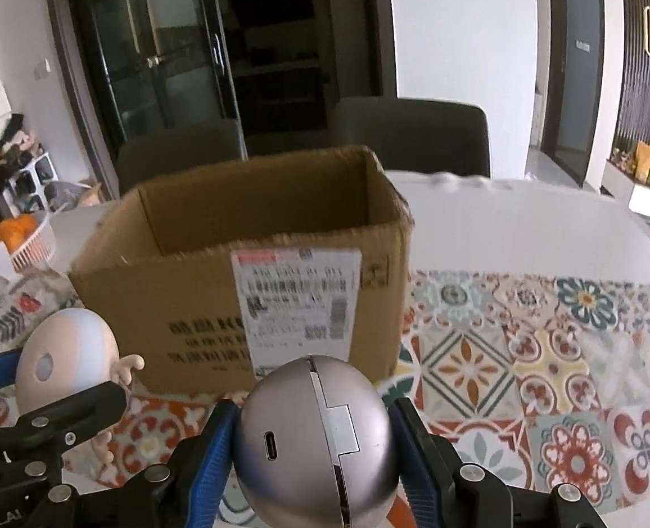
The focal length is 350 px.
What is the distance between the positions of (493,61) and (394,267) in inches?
55.93

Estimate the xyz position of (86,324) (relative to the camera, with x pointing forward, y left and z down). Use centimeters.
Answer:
(13.1, 11.0, 2.4)

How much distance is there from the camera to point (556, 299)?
1.141 feet

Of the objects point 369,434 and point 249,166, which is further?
point 249,166

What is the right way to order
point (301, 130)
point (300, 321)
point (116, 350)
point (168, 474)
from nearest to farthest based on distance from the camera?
point (168, 474)
point (116, 350)
point (300, 321)
point (301, 130)

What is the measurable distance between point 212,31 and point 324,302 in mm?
1573

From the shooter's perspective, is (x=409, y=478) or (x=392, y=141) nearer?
(x=409, y=478)

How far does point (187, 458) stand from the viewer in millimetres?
76

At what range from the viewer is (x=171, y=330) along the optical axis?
9.06 inches

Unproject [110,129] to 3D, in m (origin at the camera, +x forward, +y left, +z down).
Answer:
(1.546, 1.152, -0.794)

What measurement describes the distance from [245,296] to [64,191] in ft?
6.417

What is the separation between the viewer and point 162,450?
0.795 ft

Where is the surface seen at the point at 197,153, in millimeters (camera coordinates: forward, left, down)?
(724, 284, -258)

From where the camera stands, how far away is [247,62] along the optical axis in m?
2.800

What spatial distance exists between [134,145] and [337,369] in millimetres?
869

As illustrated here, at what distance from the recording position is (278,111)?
312.9 centimetres

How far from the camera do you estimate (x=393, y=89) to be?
1271 mm

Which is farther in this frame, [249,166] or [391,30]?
[391,30]

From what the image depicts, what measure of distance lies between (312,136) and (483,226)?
9.668 ft

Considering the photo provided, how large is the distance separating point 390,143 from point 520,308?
21.82 inches

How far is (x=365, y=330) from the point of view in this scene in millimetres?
244

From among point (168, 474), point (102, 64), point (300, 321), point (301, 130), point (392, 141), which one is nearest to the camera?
point (168, 474)

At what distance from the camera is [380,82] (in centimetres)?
128.2
